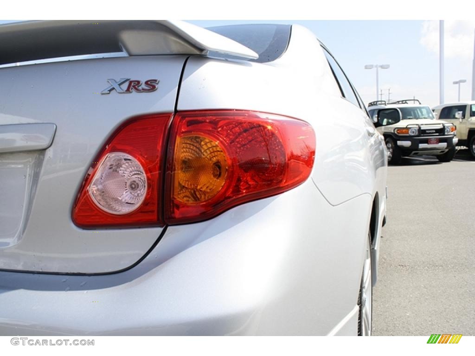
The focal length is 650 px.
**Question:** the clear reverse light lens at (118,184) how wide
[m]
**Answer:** approx. 0.12m

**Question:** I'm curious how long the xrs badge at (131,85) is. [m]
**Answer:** approx. 0.11m

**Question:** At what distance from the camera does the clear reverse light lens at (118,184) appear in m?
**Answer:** approx. 1.24m

